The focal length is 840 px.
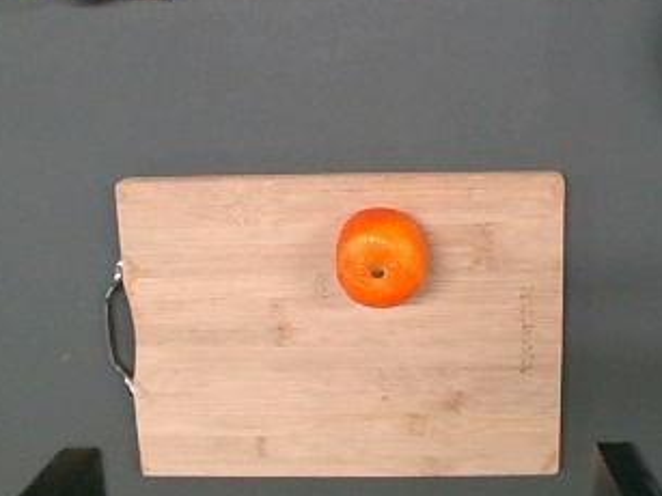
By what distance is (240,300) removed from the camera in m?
0.65

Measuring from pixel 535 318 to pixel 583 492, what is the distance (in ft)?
0.52

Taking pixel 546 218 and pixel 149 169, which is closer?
pixel 546 218

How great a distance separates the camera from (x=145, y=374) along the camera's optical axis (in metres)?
0.68

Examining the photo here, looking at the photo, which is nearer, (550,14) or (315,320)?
(550,14)

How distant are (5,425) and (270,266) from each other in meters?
0.26

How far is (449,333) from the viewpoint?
63.7cm

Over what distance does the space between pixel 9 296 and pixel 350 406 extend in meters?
0.28

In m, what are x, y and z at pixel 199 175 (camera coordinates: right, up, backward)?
(-0.098, 0.055, -0.639)

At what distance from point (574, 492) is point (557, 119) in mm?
301

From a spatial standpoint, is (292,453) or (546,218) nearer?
(546,218)

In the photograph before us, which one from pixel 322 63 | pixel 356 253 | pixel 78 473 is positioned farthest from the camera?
pixel 322 63

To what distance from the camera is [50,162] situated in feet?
2.13

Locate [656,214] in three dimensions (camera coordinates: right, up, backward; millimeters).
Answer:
(244, 25, -607)

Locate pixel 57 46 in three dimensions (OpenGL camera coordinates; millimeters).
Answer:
(-201, 150, -626)

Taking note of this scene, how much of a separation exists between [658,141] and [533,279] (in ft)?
0.45

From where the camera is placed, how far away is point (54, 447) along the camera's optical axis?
710 mm

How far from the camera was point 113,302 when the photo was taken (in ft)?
2.20

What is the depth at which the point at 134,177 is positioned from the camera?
25.39 inches

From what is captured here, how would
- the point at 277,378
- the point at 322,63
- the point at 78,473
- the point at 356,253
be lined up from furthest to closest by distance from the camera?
the point at 277,378 → the point at 322,63 → the point at 356,253 → the point at 78,473

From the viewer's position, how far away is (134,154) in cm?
64.1

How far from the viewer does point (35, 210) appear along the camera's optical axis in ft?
2.17

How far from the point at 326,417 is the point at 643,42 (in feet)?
1.22
